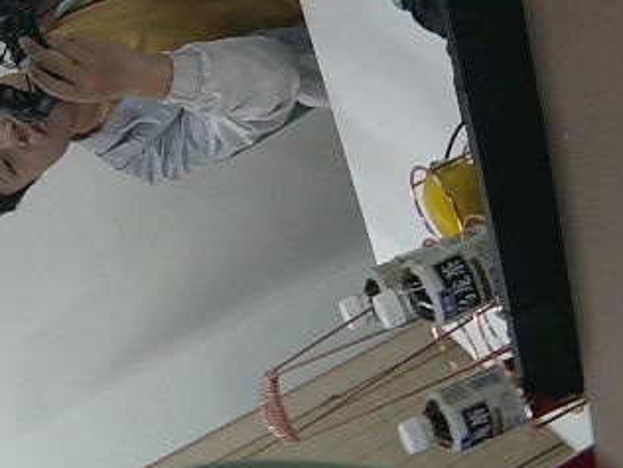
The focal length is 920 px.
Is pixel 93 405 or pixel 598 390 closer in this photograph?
pixel 598 390

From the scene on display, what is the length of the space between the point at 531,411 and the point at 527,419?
0.019m

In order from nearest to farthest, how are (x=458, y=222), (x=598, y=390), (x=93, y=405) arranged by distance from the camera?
1. (x=598, y=390)
2. (x=458, y=222)
3. (x=93, y=405)

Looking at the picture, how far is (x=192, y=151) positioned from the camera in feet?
4.645

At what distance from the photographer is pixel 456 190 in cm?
79.3

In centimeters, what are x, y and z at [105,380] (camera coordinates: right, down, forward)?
(-60.2, 42.6, 265.9)

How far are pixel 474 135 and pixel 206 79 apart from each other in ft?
2.500

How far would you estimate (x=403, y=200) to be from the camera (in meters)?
1.250

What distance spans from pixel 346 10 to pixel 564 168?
57.7 cm

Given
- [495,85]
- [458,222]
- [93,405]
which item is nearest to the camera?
[495,85]

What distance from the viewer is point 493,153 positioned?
0.620m

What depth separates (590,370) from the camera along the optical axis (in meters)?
0.711

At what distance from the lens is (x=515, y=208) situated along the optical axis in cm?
64.3

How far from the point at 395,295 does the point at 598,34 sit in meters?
0.294

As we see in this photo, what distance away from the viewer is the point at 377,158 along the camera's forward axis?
4.179 ft

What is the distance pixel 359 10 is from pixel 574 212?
1.777 feet

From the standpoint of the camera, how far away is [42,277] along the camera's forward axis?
248.9 cm

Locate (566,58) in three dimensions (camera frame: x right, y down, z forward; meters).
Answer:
(0.153, -0.106, 0.558)

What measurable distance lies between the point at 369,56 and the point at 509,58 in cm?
55.2

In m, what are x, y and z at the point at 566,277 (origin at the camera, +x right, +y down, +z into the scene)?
(0.187, 0.032, 0.684)

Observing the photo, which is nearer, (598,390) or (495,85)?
(495,85)

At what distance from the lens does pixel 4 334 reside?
250.2 centimetres
